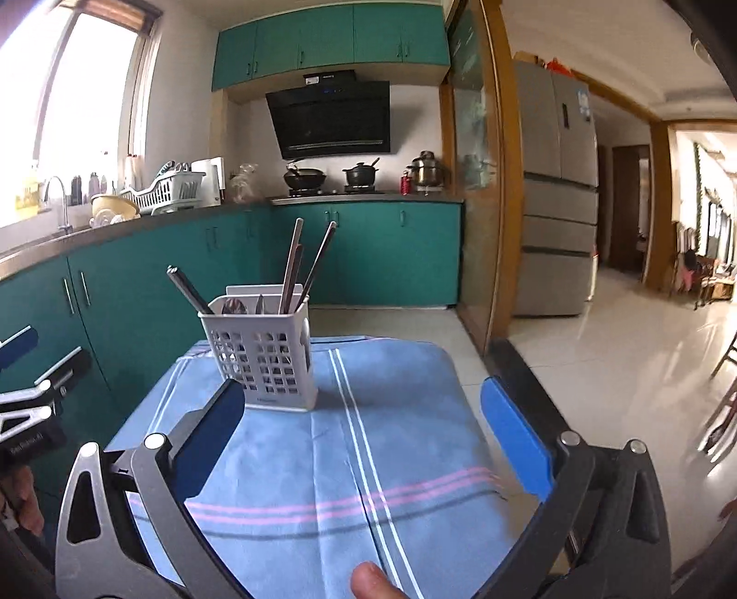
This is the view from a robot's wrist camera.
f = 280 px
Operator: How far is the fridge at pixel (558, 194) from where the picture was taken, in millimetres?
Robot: 1445 millimetres
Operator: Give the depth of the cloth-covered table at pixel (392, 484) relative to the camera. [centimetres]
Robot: 26.0 centimetres
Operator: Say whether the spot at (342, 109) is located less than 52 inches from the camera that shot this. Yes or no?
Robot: no
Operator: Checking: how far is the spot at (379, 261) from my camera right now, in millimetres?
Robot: 1859 millimetres
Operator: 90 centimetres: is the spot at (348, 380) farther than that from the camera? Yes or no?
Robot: no
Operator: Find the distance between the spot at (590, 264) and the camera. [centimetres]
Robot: 156.5 centimetres
